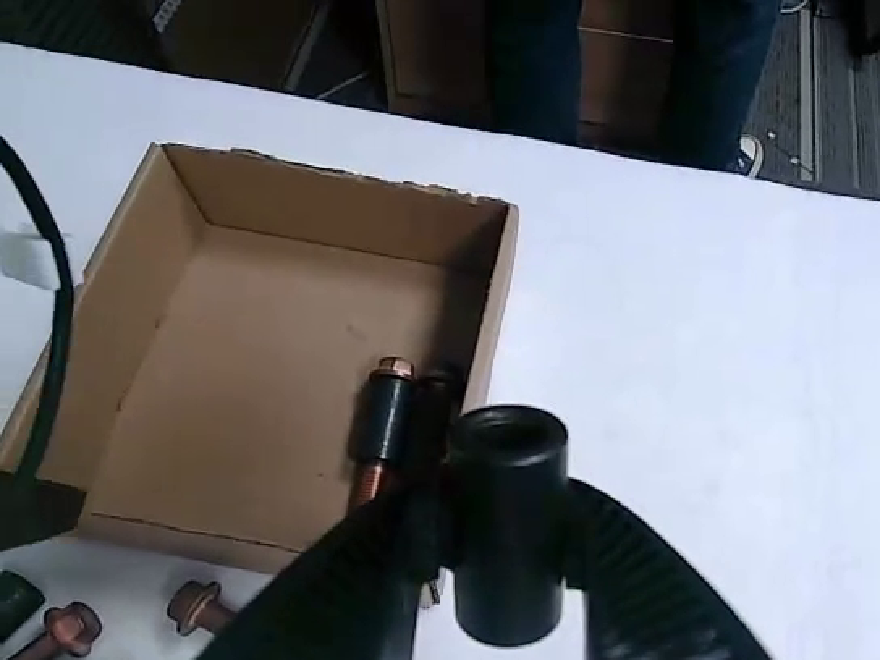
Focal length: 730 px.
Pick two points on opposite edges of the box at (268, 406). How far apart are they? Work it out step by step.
Physical span ≈ 16.3 cm
Edge pixels: (236, 564), (317, 168)
Apparent span = √((317 - 236)² + (564 - 168)²) = 404 px
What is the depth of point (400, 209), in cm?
31.5
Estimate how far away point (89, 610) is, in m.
0.260
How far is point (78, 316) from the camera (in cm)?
27.8
